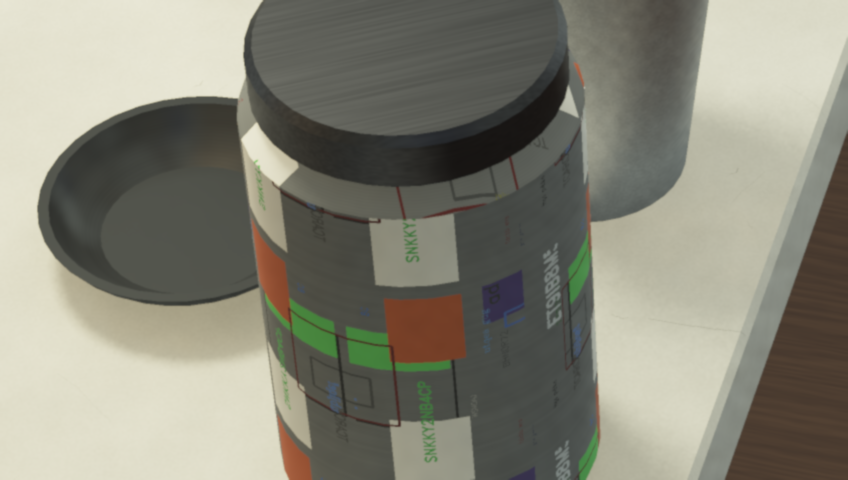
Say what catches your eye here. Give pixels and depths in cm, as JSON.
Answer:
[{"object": "jar", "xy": [422, 238], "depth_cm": 82.6}]

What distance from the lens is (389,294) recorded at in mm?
838

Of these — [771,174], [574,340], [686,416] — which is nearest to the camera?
[574,340]

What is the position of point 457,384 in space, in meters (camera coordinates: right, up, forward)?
(0.008, -0.033, 0.858)

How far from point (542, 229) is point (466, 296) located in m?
0.02

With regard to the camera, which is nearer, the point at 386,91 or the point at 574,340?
the point at 386,91

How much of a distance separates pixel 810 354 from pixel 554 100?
1.34 m

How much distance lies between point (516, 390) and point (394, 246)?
0.191 feet

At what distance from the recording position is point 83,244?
0.98 m

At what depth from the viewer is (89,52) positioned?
1.05m

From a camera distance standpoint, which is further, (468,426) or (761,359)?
(761,359)

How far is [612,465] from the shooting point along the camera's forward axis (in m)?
0.92

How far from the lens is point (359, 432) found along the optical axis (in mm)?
872

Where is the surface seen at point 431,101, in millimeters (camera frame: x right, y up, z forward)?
(2, 30, 819)

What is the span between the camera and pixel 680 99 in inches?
38.05

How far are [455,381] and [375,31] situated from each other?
8.3 cm

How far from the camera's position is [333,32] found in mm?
838

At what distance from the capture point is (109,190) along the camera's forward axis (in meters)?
1.00
